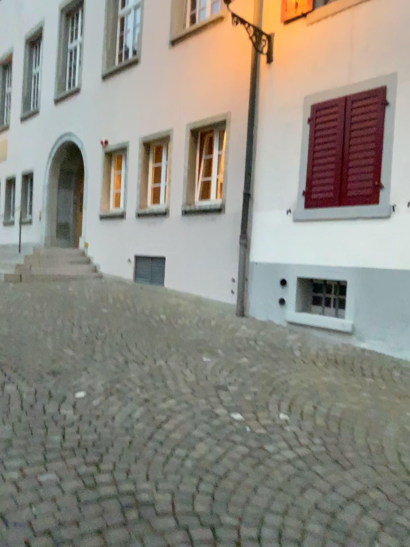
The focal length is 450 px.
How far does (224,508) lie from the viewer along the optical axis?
222 centimetres

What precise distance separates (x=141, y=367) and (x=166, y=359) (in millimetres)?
385

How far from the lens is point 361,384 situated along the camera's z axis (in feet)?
14.1

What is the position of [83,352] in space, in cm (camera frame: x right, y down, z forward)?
(-128, 90, 481)

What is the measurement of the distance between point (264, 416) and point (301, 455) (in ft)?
1.99

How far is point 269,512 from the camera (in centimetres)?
222

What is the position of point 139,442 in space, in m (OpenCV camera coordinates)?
(-0.41, 1.10, 2.85)

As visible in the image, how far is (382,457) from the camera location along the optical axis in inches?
114

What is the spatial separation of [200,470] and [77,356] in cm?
244

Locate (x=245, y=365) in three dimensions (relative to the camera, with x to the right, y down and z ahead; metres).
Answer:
(0.43, 1.02, 4.72)

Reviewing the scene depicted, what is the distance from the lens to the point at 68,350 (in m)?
4.85

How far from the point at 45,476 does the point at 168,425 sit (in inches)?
38.6

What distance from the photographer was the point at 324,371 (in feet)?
15.3

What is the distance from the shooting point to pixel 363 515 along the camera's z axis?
7.44 ft

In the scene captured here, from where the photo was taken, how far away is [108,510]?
2117 millimetres

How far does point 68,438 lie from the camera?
2830mm
